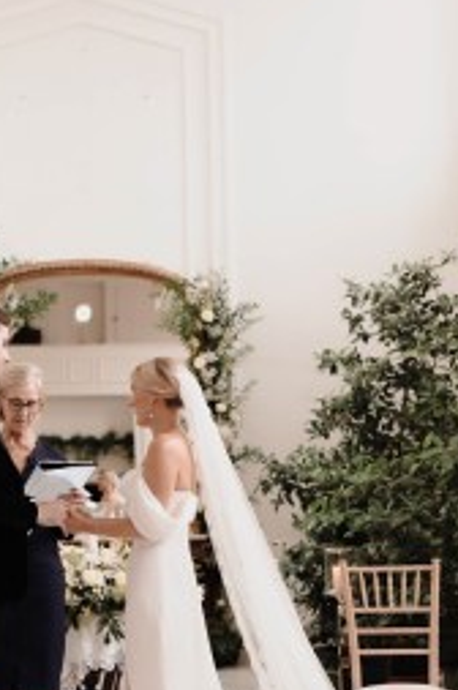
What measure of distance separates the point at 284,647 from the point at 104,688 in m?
1.72

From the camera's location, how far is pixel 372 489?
986 centimetres

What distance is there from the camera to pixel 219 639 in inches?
493

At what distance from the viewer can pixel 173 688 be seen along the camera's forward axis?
6218mm

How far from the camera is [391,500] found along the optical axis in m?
9.47

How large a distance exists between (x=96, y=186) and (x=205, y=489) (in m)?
7.49

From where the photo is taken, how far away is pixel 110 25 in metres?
13.8

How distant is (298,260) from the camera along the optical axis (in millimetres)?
13672

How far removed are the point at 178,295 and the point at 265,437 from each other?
127 cm

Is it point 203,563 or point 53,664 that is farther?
point 203,563

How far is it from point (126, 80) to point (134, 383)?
7.73 m

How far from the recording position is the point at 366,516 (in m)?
9.33

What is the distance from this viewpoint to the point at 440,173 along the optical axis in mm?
13813

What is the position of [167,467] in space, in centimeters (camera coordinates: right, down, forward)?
(-22, 44, 641)

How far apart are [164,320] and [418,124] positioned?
2.53 meters

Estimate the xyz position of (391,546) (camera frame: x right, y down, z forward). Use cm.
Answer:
(84, 105, 934)

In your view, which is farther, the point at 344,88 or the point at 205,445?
the point at 344,88

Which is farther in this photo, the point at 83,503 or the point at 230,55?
the point at 230,55

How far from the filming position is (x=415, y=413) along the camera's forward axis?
9.85 m

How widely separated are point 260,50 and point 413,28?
1212mm

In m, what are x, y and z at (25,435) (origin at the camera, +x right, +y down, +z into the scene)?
(-0.83, 0.37, 7.18)
